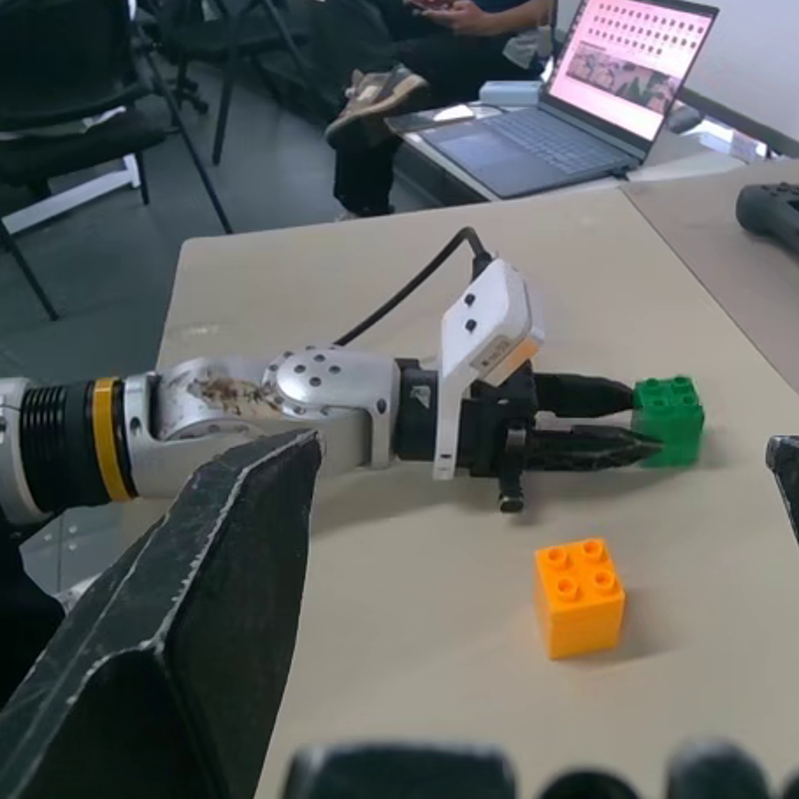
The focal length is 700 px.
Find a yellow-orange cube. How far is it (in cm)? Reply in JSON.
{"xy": [582, 597], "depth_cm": 27.7}
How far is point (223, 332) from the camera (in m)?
0.474
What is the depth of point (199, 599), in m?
0.062
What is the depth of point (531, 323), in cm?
29.6
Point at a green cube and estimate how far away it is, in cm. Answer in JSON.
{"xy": [668, 413], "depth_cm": 35.8}
